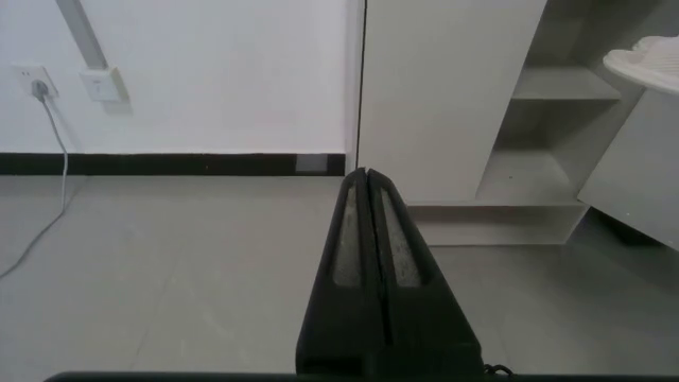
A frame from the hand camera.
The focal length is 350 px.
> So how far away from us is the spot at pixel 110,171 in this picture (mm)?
892 millimeters
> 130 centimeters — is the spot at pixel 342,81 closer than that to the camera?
yes
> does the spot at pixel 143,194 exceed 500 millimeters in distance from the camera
yes
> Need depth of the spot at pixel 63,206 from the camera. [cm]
82.7 centimeters
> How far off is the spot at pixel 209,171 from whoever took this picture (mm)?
899 millimeters
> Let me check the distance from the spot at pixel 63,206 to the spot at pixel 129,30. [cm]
45.4 centimeters
